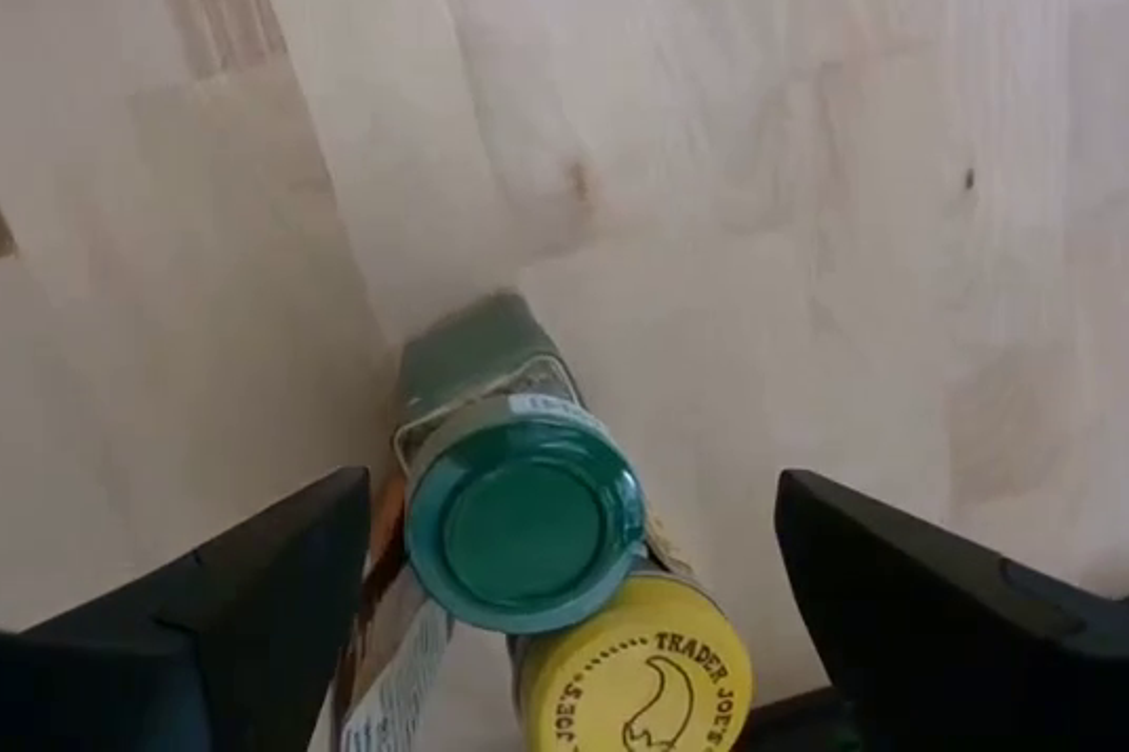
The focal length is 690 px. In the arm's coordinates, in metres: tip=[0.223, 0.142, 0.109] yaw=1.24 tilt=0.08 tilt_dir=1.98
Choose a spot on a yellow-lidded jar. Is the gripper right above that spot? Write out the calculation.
Yellow-lidded jar: at (632, 668)
Going straight down, the gripper lands at: (568, 461)
Offset right in the image ≈ 0.014 m
Offset up in the image ≈ -0.044 m
Image right, in the arm's axes = (cos(yaw), sin(yaw)) = (cos(1.24), sin(1.24)) = (0.325, 0.946)
Image up, in the arm's axes = (-sin(yaw), cos(yaw)) = (-0.946, 0.325)
Move = offset right × image right + offset up × image up = 0.014 × (0.325, 0.946) + (-0.044) × (-0.946, 0.325) = (0.046, -0.001) m
Goal = tip + move = (0.223, 0.142) + (0.046, -0.001) = (0.269, 0.141) m
Distance to move = √(0.046² + (-0.001)²) = 0.046 m
Lined up (within 0.02 m)? 0.046 ≥ 0.02, so no
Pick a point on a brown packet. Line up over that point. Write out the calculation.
Brown packet: at (384, 624)
Going straight down, the gripper lands at: (568, 461)
Offset right in the image ≈ -0.037 m
Offset up in the image ≈ -0.044 m
Image right, in the arm's axes = (cos(yaw), sin(yaw)) = (cos(1.24), sin(1.24)) = (0.325, 0.946)
Image up, in the arm's axes = (-sin(yaw), cos(yaw)) = (-0.946, 0.325)
Move = offset right × image right + offset up × image up = -0.037 × (0.325, 0.946) + (-0.044) × (-0.946, 0.325) = (0.030, -0.049) m
Goal = tip + move = (0.223, 0.142) + (0.030, -0.049) = (0.253, 0.093) m
Distance to move = √(0.030² + (-0.049)²) = 0.057 m
Already lined up (within 0.02 m)? 0.057 ≥ 0.02, so no
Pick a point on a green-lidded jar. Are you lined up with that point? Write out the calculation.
Green-lidded jar: at (523, 517)
Going straight down, the gripper lands at: (568, 461)
Offset right in the image ≈ -0.007 m
Offset up in the image ≈ -0.010 m
Image right, in the arm's axes = (cos(yaw), sin(yaw)) = (cos(1.24), sin(1.24)) = (0.325, 0.946)
Image up, in the arm's axes = (-sin(yaw), cos(yaw)) = (-0.946, 0.325)
Move = offset right × image right + offset up × image up = -0.007 × (0.325, 0.946) + (-0.010) × (-0.946, 0.325) = (0.007, -0.010) m
Goal = tip + move = (0.223, 0.142) + (0.007, -0.010) = (0.230, 0.132) m
Distance to move = √(0.007² + (-0.010)²) = 0.012 m
Lined up (within 0.02 m)? 0.012 < 0.02, so yes
